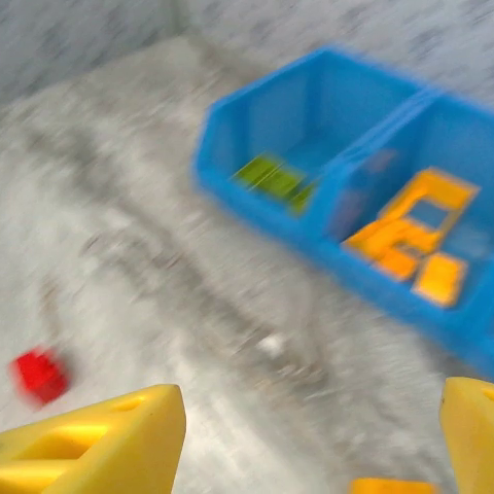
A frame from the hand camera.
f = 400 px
distance from fingertips to the red block at pixel x=39, y=373? Use cm. Spell it out. -> twenty-nine centimetres
